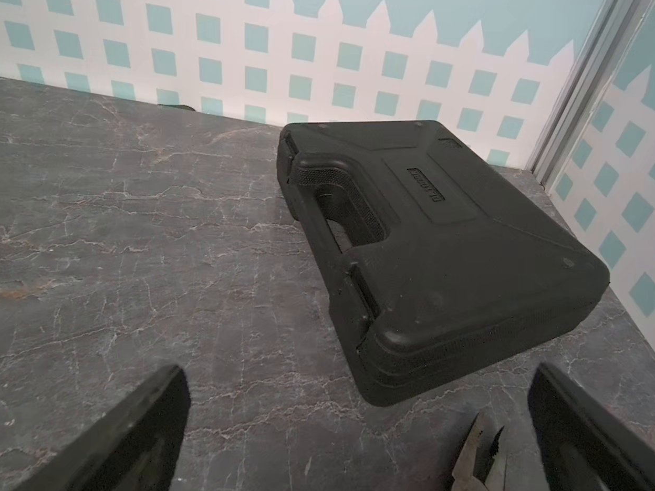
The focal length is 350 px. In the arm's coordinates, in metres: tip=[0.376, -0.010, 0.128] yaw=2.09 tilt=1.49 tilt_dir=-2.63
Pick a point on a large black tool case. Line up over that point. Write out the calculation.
Large black tool case: pixel (435, 258)
Spot straight below the gripper: below the image
Gap right in the image ~ 0.057 m
Gap up in the image ~ 0.120 m
Image right, in the arm's axes = (cos(yaw), sin(yaw)) = (cos(2.09), sin(2.09)) = (-0.496, 0.868)
Image up, in the arm's axes = (-sin(yaw), cos(yaw)) = (-0.868, -0.496)
Move = gap right * image right + gap up * image up = 0.057 * (-0.496, 0.868) + 0.120 * (-0.868, -0.496) = (-0.132, -0.010) m
Target = tip + move = (0.376, -0.010) + (-0.132, -0.010) = (0.244, -0.020) m
Distance to move = sqrt((-0.132)**2 + (-0.010)**2) = 0.132 m
Lined up before the move (within 0.02 m)? 0.132 >= 0.02, so no
